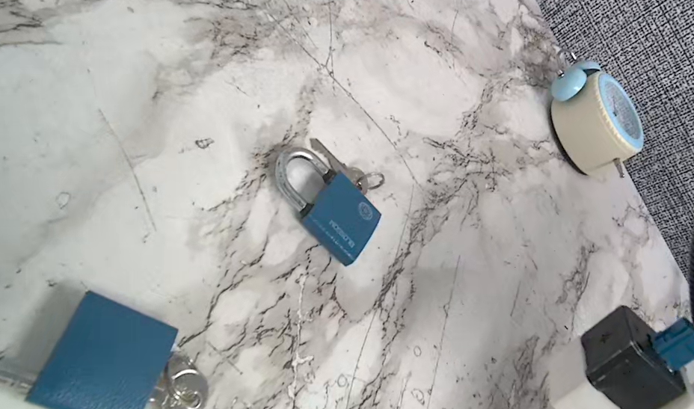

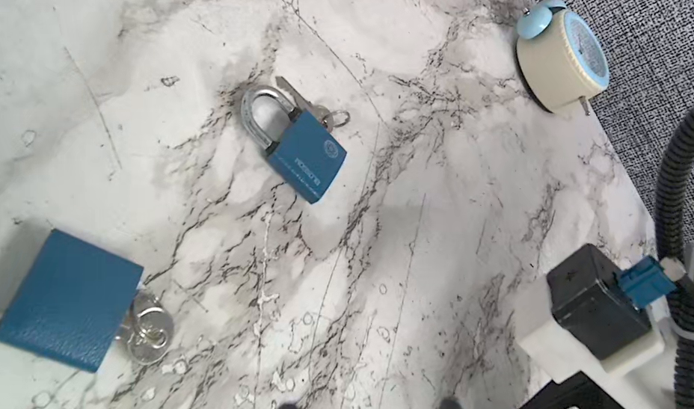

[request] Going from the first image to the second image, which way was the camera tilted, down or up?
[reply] down
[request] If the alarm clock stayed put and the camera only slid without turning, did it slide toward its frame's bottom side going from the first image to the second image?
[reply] yes
